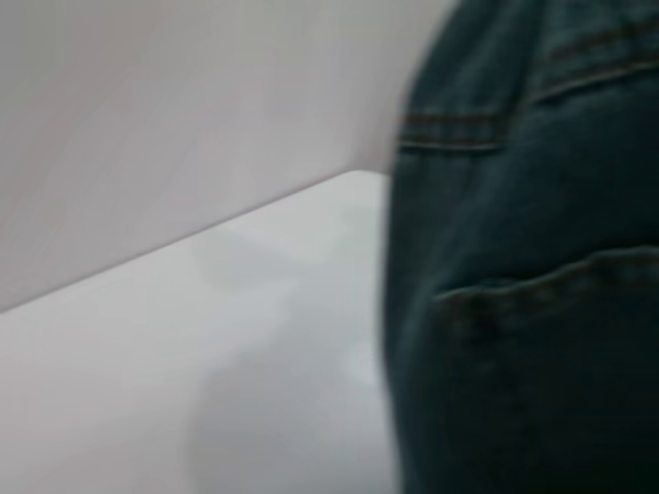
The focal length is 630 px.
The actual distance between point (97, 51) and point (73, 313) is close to 14.3 cm.
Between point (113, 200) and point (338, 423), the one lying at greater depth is point (113, 200).
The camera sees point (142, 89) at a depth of 37.1 cm.
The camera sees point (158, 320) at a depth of 36.0 cm.
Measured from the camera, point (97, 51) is 33.1 cm away.
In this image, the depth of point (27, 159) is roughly 32.5 cm.
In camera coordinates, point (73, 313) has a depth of 35.4 cm.
